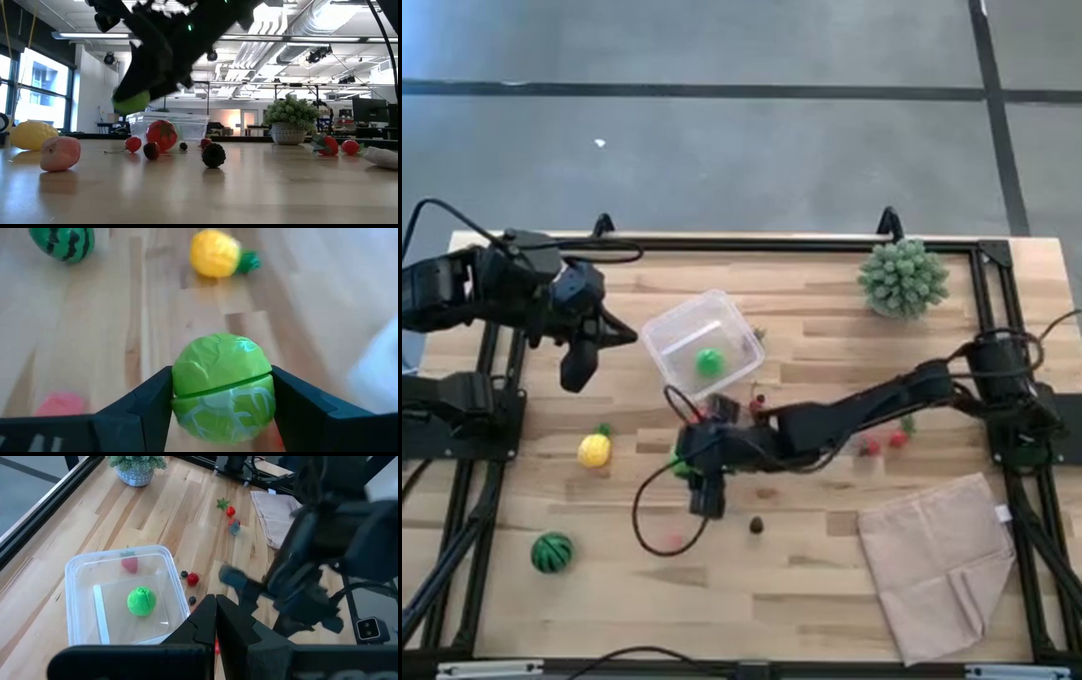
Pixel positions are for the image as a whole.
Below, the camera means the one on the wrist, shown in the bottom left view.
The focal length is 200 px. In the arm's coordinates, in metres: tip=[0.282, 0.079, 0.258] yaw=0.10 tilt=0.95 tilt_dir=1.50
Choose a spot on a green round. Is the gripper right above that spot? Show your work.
Green round: at (142, 600)
Where the gripper would land: (168, 670)
Error right in the image: about -0.059 m
Error up in the image: about 0.104 m
Image right, in the arm's axes = (cos(yaw), sin(yaw)) = (cos(0.10), sin(0.10)) = (0.995, 0.100)
Image up, in the arm's axes = (-sin(yaw), cos(yaw)) = (-0.100, 0.995)
Move = error right * image right + error up * image up = -0.059 * (0.995, 0.100) + 0.104 * (-0.100, 0.995) = (-0.069, 0.098) m
Goal = tip + move = (0.282, 0.079) + (-0.069, 0.098) = (0.213, 0.177) m
Distance to move = sqrt((-0.069)^2 + 0.098^2) = 0.120 m
Lined up (within 0.02 m)? 0.120 >= 0.02, so no
